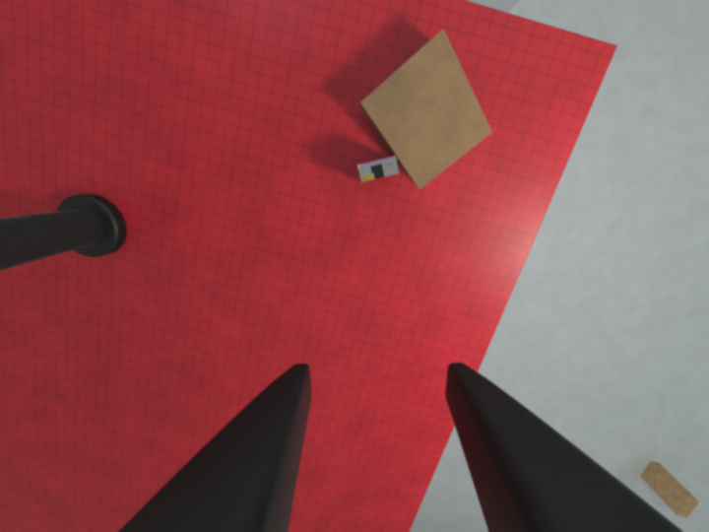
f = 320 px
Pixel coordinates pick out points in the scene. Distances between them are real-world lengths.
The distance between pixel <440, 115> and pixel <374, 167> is 11.2 cm.
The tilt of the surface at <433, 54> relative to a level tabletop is 18 degrees.
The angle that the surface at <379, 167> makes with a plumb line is 90 degrees.
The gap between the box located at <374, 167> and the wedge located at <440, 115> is 0.5 cm.
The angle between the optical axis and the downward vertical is 16 degrees.
